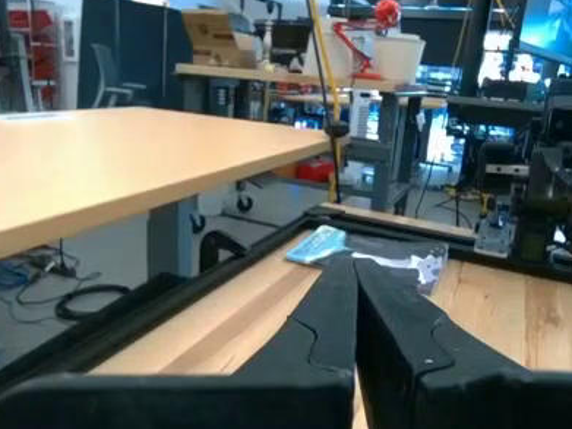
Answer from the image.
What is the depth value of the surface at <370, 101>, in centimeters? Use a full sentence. From where the picture was taken, the surface at <370, 101> is about 248.1 centimeters away.
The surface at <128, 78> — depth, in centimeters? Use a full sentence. From the viewpoint of this photo, the surface at <128, 78> is 307.8 centimeters away.
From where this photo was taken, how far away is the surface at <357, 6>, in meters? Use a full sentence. From the lens, the surface at <357, 6> is about 5.036 meters away.
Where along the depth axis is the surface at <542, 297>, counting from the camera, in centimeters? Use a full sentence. The surface at <542, 297> appears at a camera distance of 62.6 centimeters.
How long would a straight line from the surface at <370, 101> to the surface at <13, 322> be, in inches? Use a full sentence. From the surface at <370, 101> to the surface at <13, 322> it is 74.5 inches.
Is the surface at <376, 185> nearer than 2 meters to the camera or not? Nope.
